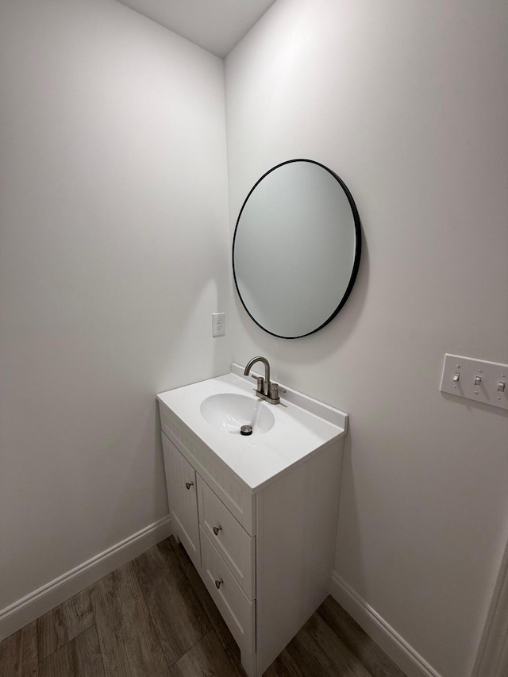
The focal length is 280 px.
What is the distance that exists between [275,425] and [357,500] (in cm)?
43

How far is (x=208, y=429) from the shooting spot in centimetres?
109

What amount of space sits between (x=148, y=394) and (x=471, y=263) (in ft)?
4.33

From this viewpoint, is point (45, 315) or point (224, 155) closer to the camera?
point (45, 315)

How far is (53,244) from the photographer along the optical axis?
3.40 feet

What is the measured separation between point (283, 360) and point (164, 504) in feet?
3.36

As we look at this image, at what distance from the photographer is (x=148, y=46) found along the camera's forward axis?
3.75 feet

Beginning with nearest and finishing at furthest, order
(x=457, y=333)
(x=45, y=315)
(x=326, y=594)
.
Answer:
1. (x=457, y=333)
2. (x=45, y=315)
3. (x=326, y=594)

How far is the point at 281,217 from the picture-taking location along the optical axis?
1187mm

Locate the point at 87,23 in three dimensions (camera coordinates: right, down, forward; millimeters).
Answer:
(-591, -1120, 1013)

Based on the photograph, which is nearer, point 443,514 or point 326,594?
point 443,514

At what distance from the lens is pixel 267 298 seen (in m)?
1.30

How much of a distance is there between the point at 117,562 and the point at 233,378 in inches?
41.3

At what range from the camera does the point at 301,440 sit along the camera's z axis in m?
1.02

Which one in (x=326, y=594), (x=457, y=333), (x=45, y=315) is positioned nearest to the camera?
(x=457, y=333)

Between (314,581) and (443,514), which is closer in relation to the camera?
(443,514)

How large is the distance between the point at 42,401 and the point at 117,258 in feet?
2.07

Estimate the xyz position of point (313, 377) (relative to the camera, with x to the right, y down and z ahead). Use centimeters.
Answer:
(25, 16, 119)

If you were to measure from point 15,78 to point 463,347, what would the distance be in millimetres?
1587

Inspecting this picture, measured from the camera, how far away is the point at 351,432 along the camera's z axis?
3.55 ft

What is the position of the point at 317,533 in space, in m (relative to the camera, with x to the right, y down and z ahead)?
(0.24, 0.76, 1.10)

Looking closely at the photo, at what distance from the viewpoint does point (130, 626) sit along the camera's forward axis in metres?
1.15

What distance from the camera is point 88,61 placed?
1028 mm
